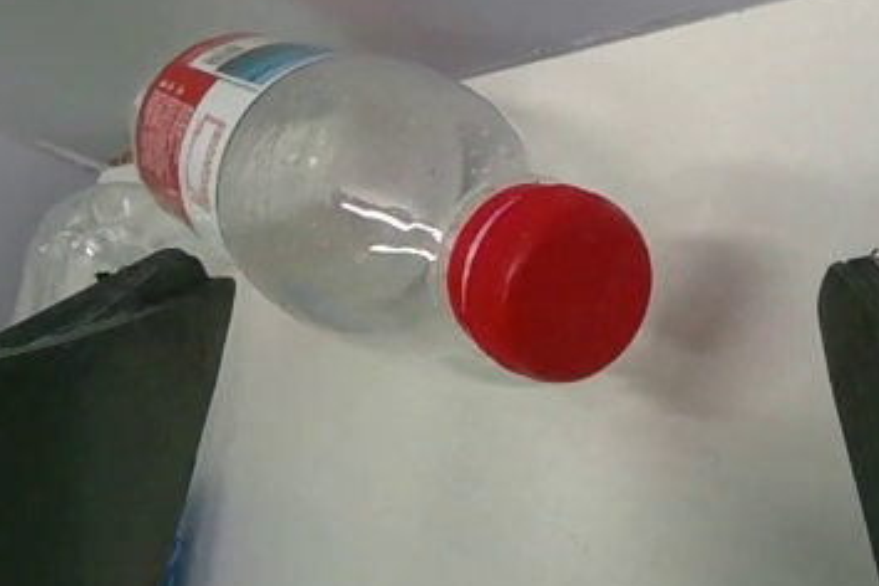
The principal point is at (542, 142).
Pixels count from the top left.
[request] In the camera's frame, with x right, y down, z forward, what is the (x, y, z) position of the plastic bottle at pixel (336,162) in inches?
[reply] (-1.7, 0.2, 8.8)
